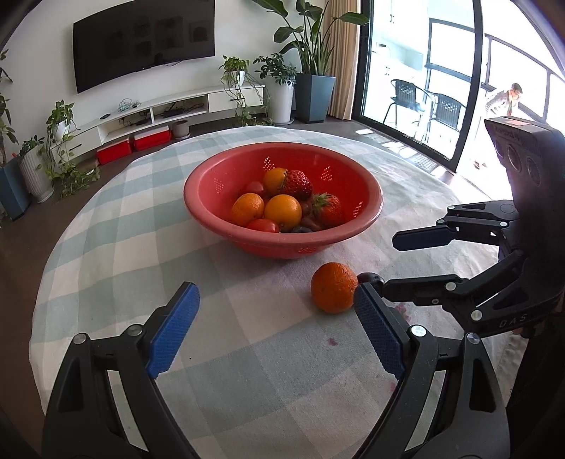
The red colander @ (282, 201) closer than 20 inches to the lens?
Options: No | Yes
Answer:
Yes
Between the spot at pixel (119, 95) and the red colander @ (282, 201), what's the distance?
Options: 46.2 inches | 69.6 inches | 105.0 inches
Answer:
105.0 inches
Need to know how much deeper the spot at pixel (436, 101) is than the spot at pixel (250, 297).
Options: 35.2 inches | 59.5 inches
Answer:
59.5 inches
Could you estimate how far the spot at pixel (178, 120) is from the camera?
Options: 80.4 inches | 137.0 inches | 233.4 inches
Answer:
80.4 inches
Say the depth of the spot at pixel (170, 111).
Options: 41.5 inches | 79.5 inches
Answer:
79.5 inches
